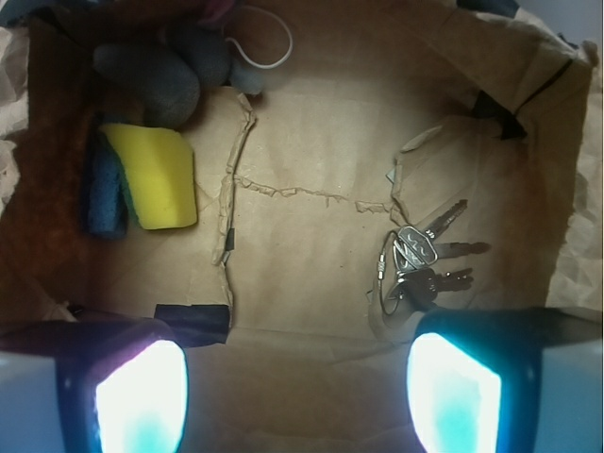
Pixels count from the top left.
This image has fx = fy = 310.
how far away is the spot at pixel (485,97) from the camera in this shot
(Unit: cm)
18.0
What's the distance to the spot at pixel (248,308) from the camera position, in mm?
201
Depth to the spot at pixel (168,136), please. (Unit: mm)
162
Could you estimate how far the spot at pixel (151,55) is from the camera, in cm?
14.7
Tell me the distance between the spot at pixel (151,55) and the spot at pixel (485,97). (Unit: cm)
19.0
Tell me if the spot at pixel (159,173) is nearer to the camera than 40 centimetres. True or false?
true
